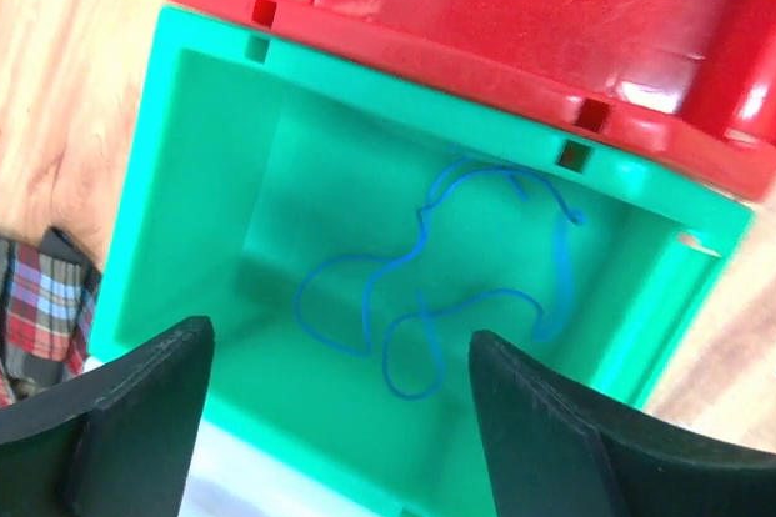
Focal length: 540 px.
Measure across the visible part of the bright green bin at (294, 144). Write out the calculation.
True size ≈ 17.9 cm
Edge pixels: (118, 212), (650, 389)
Size in the image = sqrt((650 - 118)^2 + (389 - 212)^2) = 561 px
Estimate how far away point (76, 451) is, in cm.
7.7
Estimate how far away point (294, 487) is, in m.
0.265
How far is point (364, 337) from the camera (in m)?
0.236
